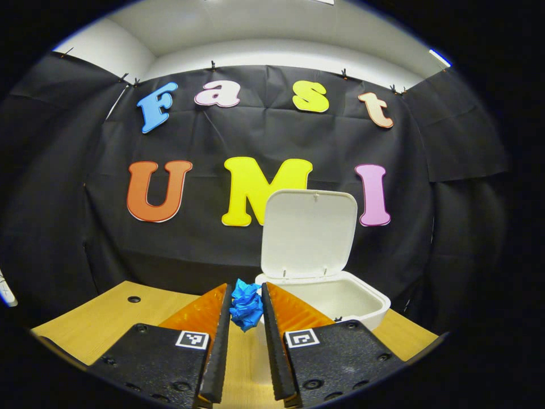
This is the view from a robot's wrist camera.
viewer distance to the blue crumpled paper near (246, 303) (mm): 105
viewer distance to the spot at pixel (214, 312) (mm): 82
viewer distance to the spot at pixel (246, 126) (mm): 677
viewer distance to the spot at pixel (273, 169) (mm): 684
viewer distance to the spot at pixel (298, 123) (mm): 699
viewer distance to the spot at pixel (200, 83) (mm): 657
